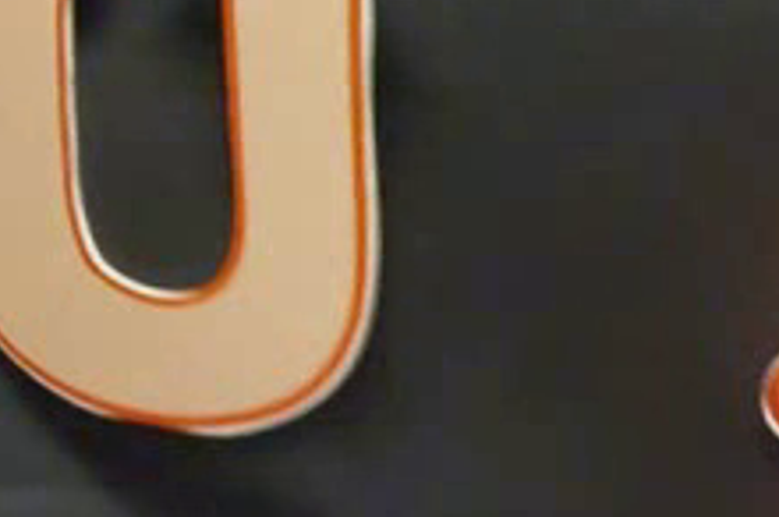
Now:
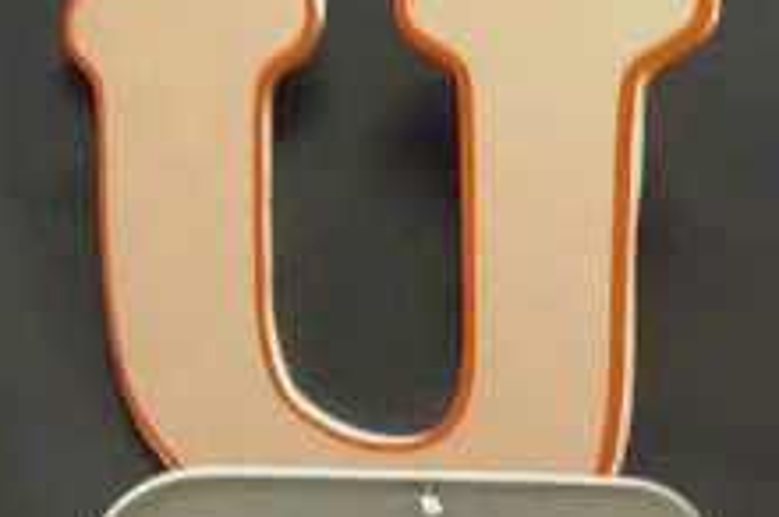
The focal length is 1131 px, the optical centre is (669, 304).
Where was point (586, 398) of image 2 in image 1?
[337, 240]
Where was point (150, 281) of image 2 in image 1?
out of view
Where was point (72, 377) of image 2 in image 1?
out of view
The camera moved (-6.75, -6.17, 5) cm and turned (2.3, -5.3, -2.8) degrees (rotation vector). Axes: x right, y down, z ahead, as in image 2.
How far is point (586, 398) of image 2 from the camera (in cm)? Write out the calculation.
Match in image 1: (337, 240)
Lens distortion: too large to triangulate
Estimated depth ≈ 47.2 cm
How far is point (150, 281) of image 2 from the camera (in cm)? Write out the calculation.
Match in image 1: out of view, so can't triangulate
Estimated depth ≈ 51.5 cm
